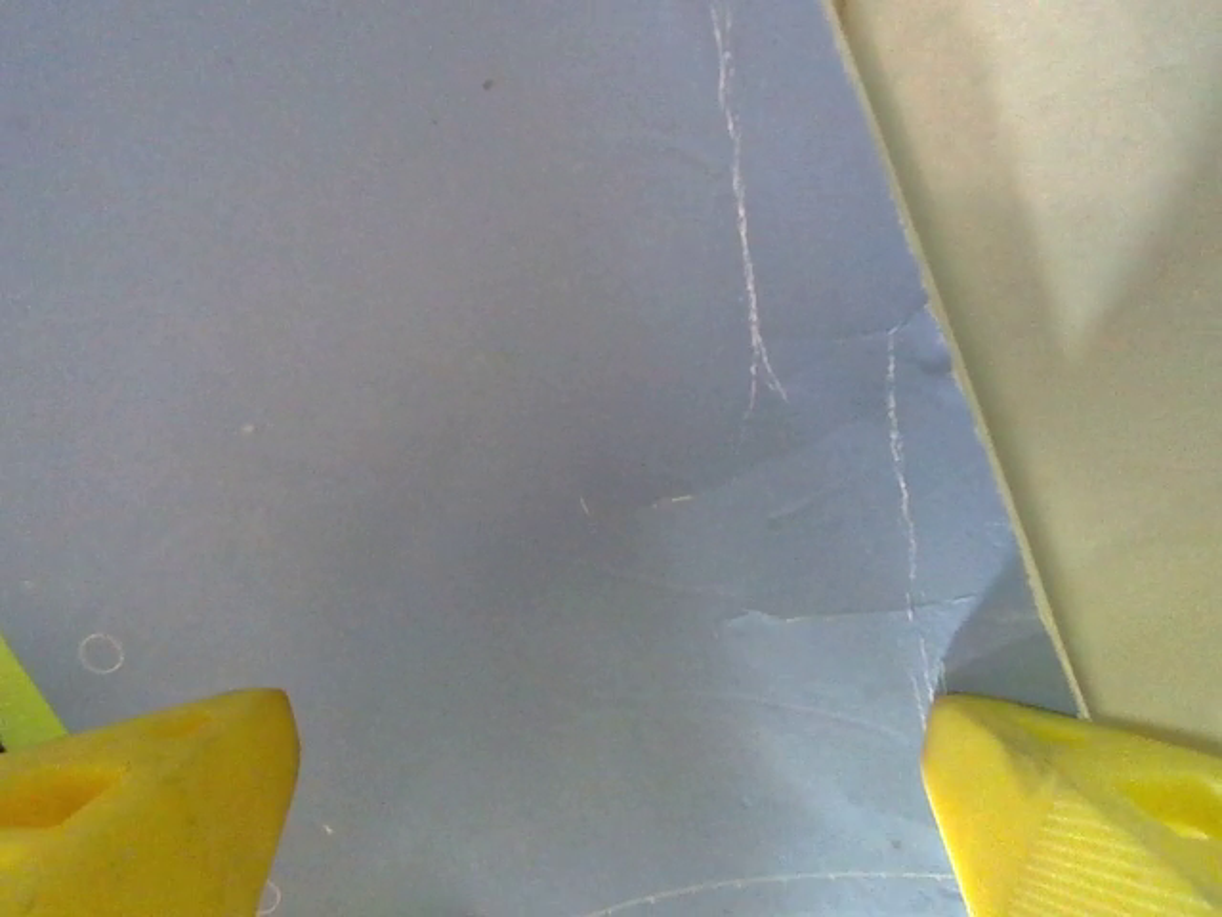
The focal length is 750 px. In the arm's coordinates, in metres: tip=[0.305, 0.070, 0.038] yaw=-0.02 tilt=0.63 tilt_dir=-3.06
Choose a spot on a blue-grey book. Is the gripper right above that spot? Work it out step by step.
Blue-grey book: at (478, 381)
Going straight down, the gripper lands at: (690, 646)
Error right in the picture ~ -0.033 m
Error up in the picture ~ 0.033 m
Picture right, in the arm's axes = (cos(yaw), sin(yaw)) = (cos(-0.02), sin(-0.02)) = (1.000, -0.020)
Picture up, in the arm's axes = (-sin(yaw), cos(yaw)) = (0.020, 1.000)
Move = error right * picture right + error up * picture up = -0.033 * (1.000, -0.020) + 0.033 * (0.020, 1.000) = (-0.032, 0.034) m
Target = tip + move = (0.305, 0.070) + (-0.032, 0.034) = (0.273, 0.104) m
Distance to move = sqrt((-0.032)**2 + 0.034**2) = 0.047 m
Lined up (within 0.02 m)? 0.047 >= 0.02, so no
